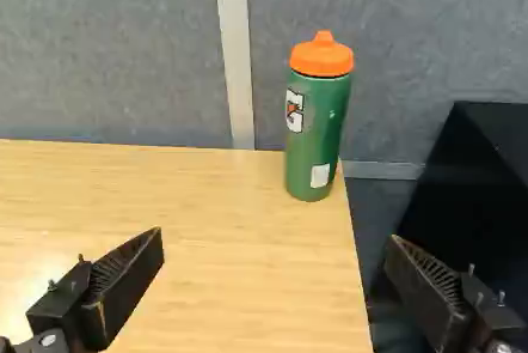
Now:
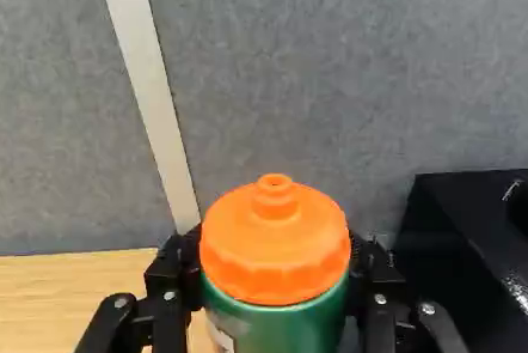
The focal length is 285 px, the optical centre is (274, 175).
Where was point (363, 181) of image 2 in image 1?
[404, 105]
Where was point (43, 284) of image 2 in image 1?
[126, 164]
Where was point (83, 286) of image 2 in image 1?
[158, 168]
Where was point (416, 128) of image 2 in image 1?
[462, 55]
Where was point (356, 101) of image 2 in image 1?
[411, 21]
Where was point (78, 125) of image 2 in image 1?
[165, 26]
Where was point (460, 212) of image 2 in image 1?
[491, 129]
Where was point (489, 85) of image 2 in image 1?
out of view
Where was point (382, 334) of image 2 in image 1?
on the gripper
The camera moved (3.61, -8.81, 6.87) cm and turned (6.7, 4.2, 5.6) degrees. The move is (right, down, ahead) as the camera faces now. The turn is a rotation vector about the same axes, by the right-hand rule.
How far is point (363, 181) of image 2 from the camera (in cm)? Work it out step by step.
Same point in image 1: (404, 105)
Lens distortion: small
With the camera's turn undone = (404, 105) rotated by (-6.7, -4.2, -5.6) degrees = (371, 130)
Disparity in y = 130 - 181 = -51 px
Pixels from centre = 130 - 175 = -45 px
Depth = (focal length × move down - pixels from centre × move ahead) / disparity = (285 × (-8.81) - (-45) × 6.87) / (-51) = (-2510.85 - (-309.15)) / (-51) = -2201.7 / (-51) = 43.2 cm
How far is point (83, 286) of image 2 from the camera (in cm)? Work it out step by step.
Same point in image 1: (158, 168)
Lens distortion: small
With the camera's turn undone = (158, 168) rotated by (-6.7, -4.2, -5.6) degrees = (134, 215)
Disparity in y = 215 - 286 = -71 px
Pixels from centre = 215 - 175 = 40 px
Depth = (focal length × move down - pixels from centre × move ahead) / disparity = (285 × (-8.81) - 40 × 6.87) / (-71) = (-2510.85 - 274.8) / (-71) = -2785.65 / (-71) = 39.2 cm
